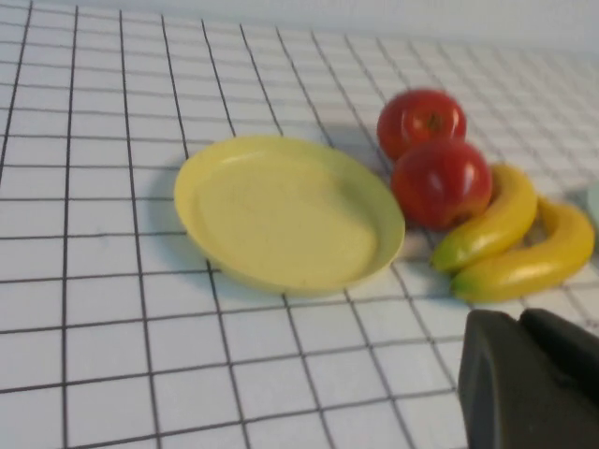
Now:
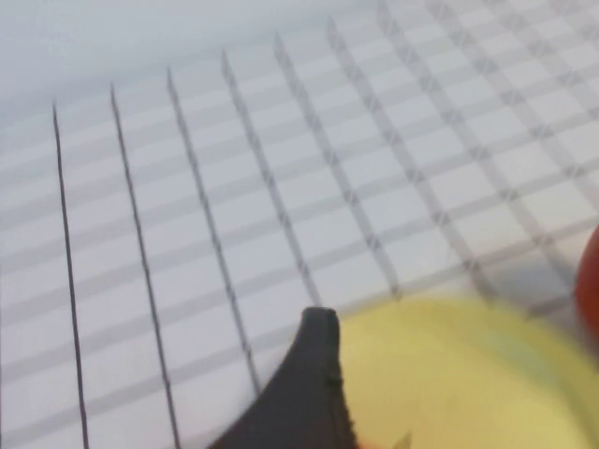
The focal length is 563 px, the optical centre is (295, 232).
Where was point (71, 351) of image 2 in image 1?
[63, 102]
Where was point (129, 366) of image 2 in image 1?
[104, 120]
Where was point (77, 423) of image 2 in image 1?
[60, 137]
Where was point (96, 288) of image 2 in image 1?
[89, 76]
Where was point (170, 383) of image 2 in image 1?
[131, 136]
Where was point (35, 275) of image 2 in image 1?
[44, 57]
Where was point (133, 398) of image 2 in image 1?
[103, 136]
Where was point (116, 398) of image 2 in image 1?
[91, 133]
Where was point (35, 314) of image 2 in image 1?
[40, 77]
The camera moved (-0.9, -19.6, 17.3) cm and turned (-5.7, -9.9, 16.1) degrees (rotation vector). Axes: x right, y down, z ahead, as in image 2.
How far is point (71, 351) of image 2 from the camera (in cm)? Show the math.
Match in image 1: (63, 102)
Lens distortion: small
Without the rotation = (63, 102) rotated by (5.7, 9.9, -16.1) degrees = (132, 106)
Parallax in y = 106 - 351 = -245 px
Pixels from centre = 106 - 232 = -126 px
Depth = (focal length * move down - pixels from centre * move ahead) / parallax = (563 * (-19.6) - (-126) * 17.3) / (-245) = (-11034.8 - (-2179.8)) / (-245) = -8855 / (-245) = 36.1 cm
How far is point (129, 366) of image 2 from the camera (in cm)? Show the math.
Match in image 1: (104, 120)
Lens distortion: small
Without the rotation = (104, 120) rotated by (5.7, 9.9, -16.1) degrees = (173, 111)
Parallax in y = 111 - 366 = -255 px
Pixels from centre = 111 - 232 = -121 px
Depth = (focal length * move down - pixels from centre * move ahead) / parallax = (563 * (-19.6) - (-121) * 17.3) / (-255) = (-11034.8 - (-2093.3)) / (-255) = -8941.5 / (-255) = 35.1 cm
